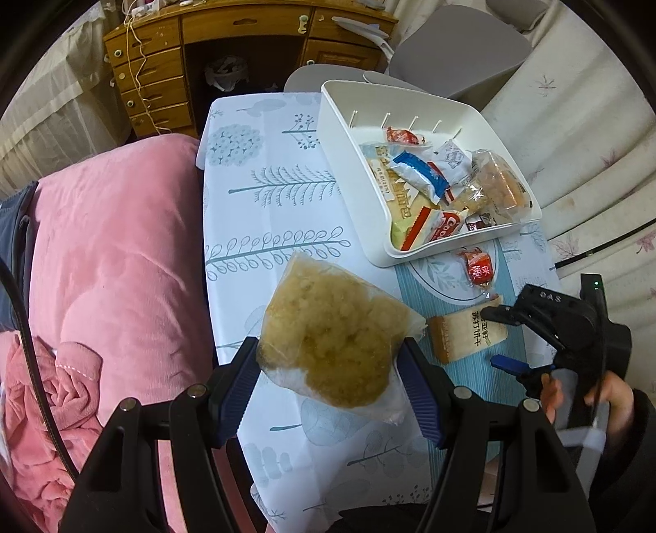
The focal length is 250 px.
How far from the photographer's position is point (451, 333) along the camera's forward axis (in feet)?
0.856

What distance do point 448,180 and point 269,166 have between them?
24.2cm

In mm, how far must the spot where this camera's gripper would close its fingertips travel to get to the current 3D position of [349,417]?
158

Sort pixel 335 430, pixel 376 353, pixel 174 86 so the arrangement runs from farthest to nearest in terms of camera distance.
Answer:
pixel 174 86 → pixel 335 430 → pixel 376 353

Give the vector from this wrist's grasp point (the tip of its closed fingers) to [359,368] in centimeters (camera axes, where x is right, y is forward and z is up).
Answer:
(1.5, -2.3, -0.6)

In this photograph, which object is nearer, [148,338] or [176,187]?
[148,338]

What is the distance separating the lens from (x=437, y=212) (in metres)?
0.241

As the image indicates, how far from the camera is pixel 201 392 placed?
7.0 cm

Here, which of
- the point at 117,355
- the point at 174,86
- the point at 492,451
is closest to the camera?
the point at 492,451

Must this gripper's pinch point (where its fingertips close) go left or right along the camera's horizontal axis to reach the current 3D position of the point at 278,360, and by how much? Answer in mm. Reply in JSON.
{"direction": "left", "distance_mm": 21}

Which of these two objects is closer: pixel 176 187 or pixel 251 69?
pixel 176 187

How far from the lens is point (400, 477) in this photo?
22.5 cm

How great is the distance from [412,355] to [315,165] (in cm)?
29.1

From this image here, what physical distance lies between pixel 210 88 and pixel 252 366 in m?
1.516

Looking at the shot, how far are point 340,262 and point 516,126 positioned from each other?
61.4cm

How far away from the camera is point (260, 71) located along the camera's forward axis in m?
1.103

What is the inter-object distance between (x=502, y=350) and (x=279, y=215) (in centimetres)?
37.3

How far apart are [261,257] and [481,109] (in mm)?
729

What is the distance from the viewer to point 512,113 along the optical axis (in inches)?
16.02

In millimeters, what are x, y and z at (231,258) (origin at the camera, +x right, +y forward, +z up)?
(-103, 258, 20)

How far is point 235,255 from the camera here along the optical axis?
0.260 m

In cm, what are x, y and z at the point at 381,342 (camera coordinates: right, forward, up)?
(2.5, 10.9, -2.9)

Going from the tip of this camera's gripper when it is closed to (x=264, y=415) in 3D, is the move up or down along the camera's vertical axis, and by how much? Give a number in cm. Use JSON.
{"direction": "down", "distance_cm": 10.3}

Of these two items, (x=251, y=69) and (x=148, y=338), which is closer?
(x=148, y=338)

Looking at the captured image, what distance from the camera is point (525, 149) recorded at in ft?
1.403

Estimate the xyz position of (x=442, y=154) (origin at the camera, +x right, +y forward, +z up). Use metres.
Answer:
(0.184, 0.335, 0.195)

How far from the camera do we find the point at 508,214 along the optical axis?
0.245 m
